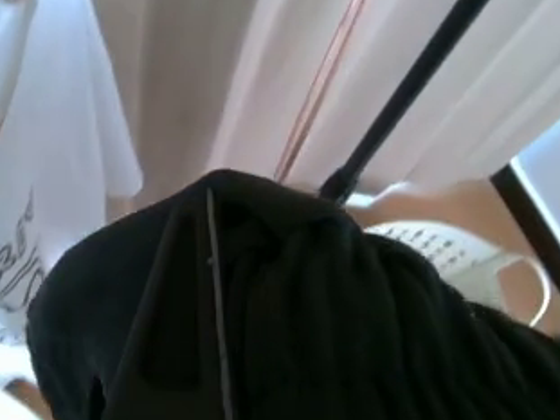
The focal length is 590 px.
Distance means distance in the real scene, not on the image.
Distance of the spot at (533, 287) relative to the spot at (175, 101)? 841 millimeters
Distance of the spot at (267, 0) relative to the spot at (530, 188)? 1246 millimeters
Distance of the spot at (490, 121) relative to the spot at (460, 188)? 398 millimeters
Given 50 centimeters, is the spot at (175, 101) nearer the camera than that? no
